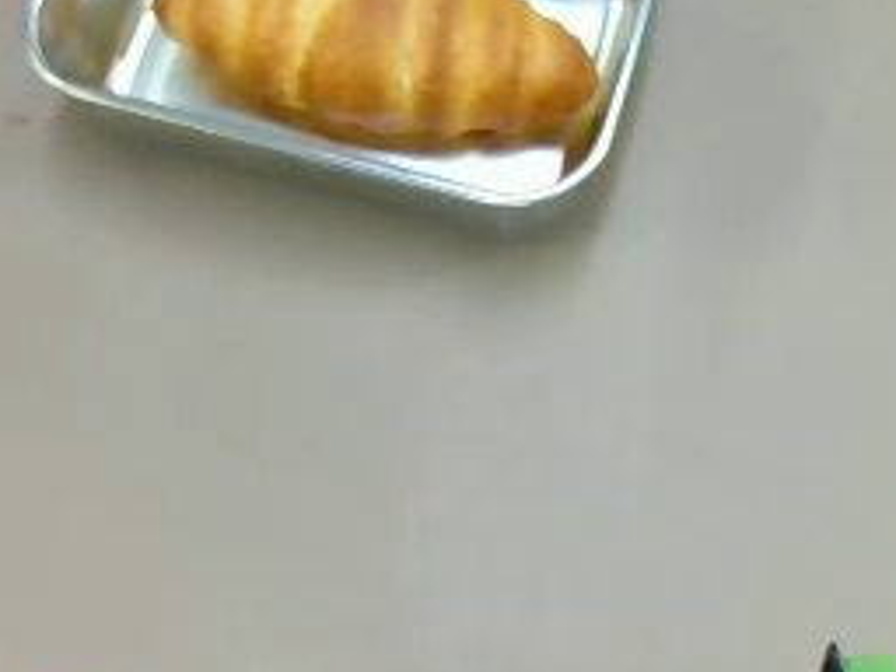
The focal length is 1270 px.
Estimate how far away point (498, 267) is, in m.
0.405
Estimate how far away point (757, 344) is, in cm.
39.6
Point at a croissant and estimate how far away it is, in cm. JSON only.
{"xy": [358, 29], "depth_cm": 38.9}
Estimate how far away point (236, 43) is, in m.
0.398
